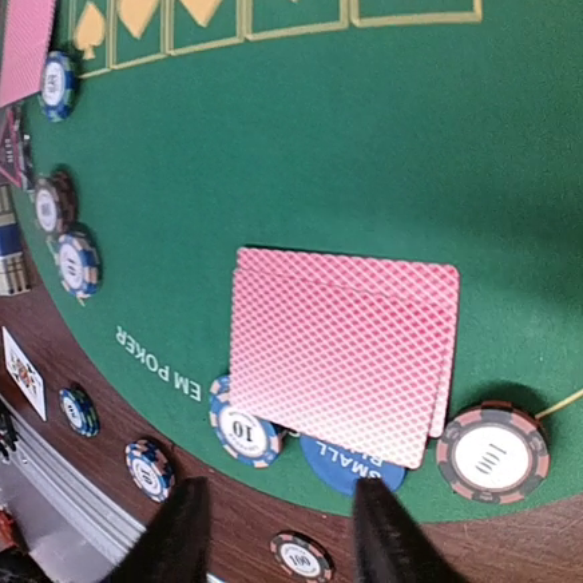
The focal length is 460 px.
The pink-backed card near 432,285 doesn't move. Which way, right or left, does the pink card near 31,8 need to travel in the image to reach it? right
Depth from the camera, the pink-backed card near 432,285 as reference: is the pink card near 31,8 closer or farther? farther
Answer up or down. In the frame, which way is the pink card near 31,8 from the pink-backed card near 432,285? up
